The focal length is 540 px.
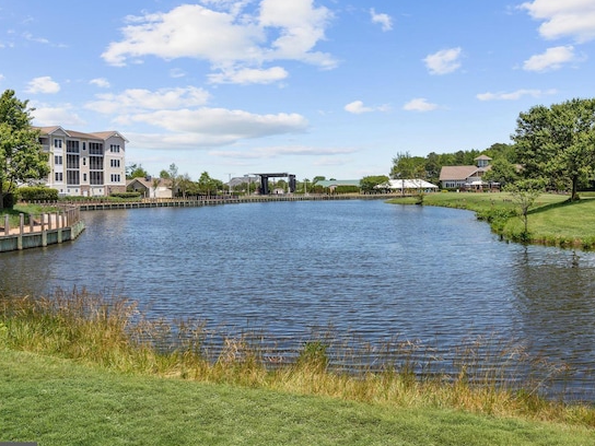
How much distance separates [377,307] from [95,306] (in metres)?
10.3

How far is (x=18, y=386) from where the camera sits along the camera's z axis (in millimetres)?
9048

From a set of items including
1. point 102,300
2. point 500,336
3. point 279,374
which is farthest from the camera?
point 102,300

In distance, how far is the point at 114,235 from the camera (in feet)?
170

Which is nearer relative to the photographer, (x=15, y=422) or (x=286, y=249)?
(x=15, y=422)

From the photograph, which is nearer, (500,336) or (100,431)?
(100,431)

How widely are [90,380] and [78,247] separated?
1340 inches

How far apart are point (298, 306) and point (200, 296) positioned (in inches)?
179

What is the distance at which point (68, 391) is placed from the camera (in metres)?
8.88

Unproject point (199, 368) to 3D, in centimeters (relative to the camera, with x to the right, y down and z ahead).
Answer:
(-200, 298, 1115)

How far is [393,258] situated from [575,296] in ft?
43.8

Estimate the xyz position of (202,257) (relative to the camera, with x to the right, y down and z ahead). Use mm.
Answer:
(-6370, 2320, 36603)

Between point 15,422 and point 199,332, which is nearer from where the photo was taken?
point 15,422

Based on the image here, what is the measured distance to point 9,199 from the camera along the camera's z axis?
171 ft

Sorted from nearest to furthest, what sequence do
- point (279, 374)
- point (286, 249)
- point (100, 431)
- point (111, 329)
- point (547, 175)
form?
point (100, 431)
point (279, 374)
point (111, 329)
point (286, 249)
point (547, 175)

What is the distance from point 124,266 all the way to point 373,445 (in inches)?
1084

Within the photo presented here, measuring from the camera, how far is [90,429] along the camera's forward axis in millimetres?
7489

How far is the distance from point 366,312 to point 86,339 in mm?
10303

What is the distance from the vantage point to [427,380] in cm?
1175

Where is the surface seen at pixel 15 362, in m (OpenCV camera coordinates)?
(-5.44, 2.69, 10.59)

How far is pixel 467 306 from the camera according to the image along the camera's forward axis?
2125cm

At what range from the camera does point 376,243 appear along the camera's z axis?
44.6 meters

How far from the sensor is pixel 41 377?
971cm
